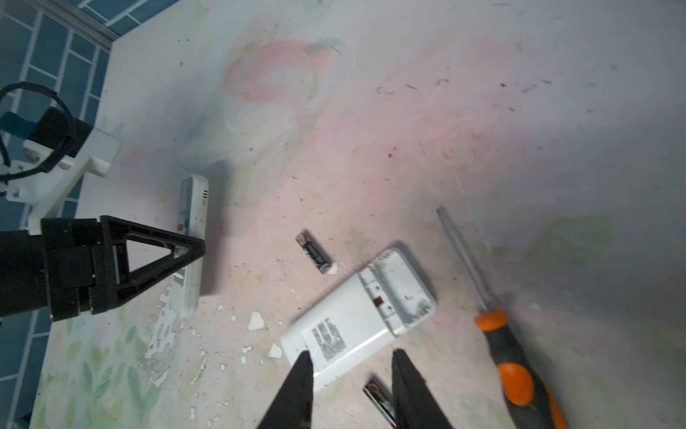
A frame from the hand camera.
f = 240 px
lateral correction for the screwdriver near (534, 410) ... right
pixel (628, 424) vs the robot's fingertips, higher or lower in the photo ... lower
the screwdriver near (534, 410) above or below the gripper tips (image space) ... below
